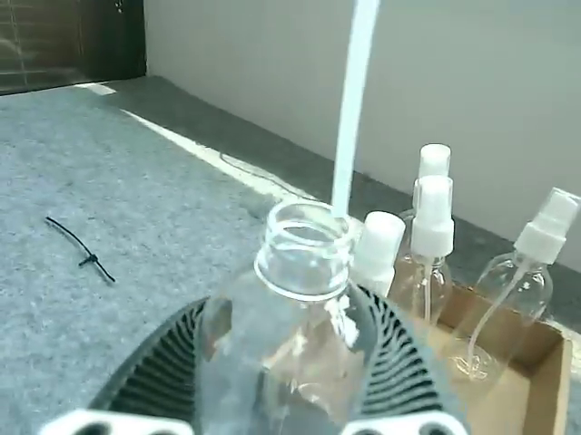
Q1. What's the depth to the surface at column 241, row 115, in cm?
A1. About 62.8 cm.

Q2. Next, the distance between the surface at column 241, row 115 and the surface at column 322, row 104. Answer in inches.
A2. About 6.0 in apart.

